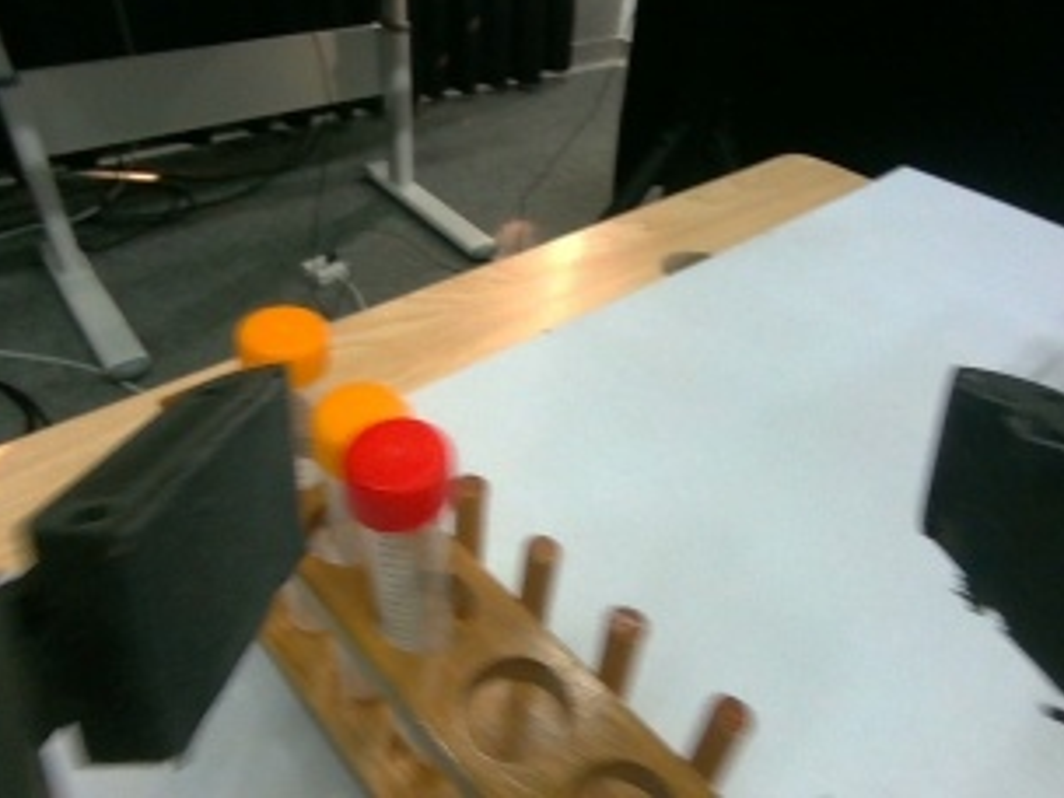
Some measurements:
- How far from the camera would you say the red cap at (400, 449) is? Roughly is fine.
- About 14 centimeters
- From this photo, how wide is the red cap at (400, 449)? Roughly is fine.
- About 2 centimeters
